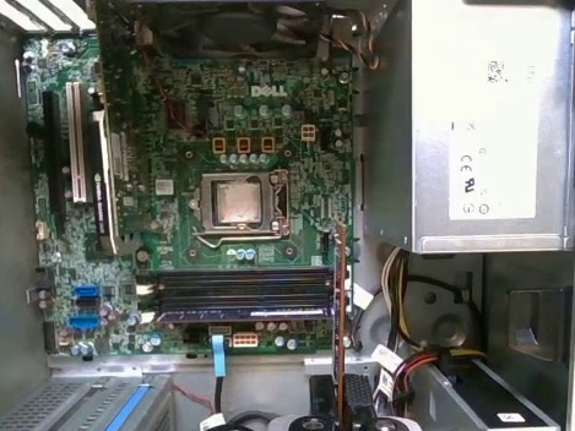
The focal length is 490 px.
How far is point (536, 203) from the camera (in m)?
0.24
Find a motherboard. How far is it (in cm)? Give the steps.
Pixel: (194, 179)
Edge pixels: (35, 189), (352, 181)
Size in pixels = √((352 - 35)² + (189 - 181)²) = 317 px
Real size ≈ 24.4 cm
Depth = focal length · real size / size in pixels = 490 · 24.4 / 317 = 37.7 cm
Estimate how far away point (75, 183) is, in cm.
35.5
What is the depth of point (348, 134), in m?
0.37
